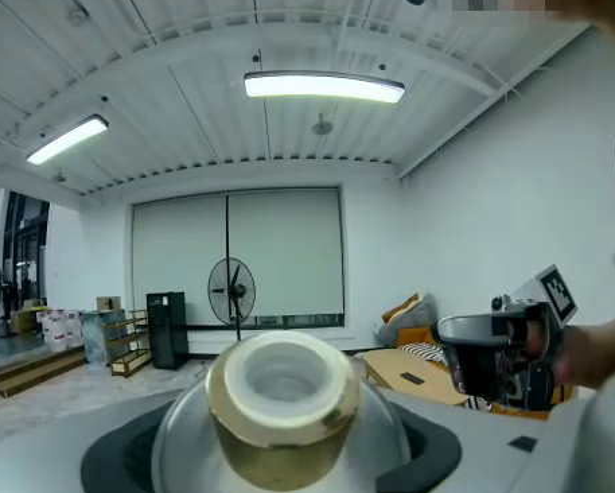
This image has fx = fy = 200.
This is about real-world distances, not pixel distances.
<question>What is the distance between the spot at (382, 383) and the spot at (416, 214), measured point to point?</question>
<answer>Just about 2.7 m.</answer>
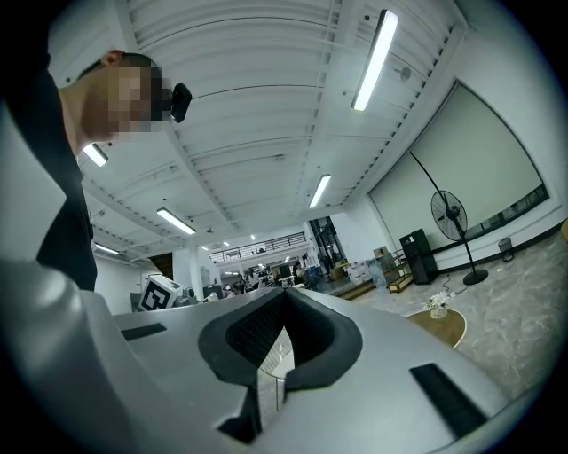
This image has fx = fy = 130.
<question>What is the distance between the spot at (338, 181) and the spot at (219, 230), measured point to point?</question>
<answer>Just about 3.7 m.</answer>
